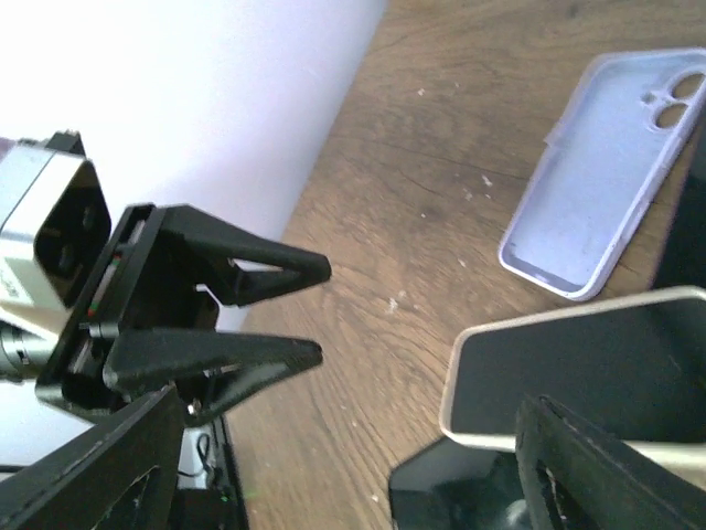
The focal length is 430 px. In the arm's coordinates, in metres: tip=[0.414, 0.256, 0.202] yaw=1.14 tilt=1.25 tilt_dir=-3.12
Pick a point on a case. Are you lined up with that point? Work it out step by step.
Case: at (609, 157)
Going straight down, the gripper lands at: (696, 488)
Offset right in the picture ~ 0.026 m, after correcting for the viewing angle (in raw pixels, the point is left of the landing spot)
Offset up in the picture ~ 0.180 m
Picture right, in the arm's axes = (cos(yaw), sin(yaw)) = (cos(1.14), sin(1.14)) = (0.418, 0.909)
Picture up, in the arm's axes = (-sin(yaw), cos(yaw)) = (-0.909, 0.418)
Move = offset right * picture right + offset up * picture up = 0.026 * (0.418, 0.909) + 0.180 * (-0.909, 0.418) = (-0.153, 0.099) m
Goal = tip + move = (0.414, 0.256) + (-0.153, 0.099) = (0.261, 0.355) m
Distance to move = sqrt((-0.153)**2 + 0.099**2) = 0.182 m
Lined up (within 0.02 m)? 0.182 >= 0.02, so no
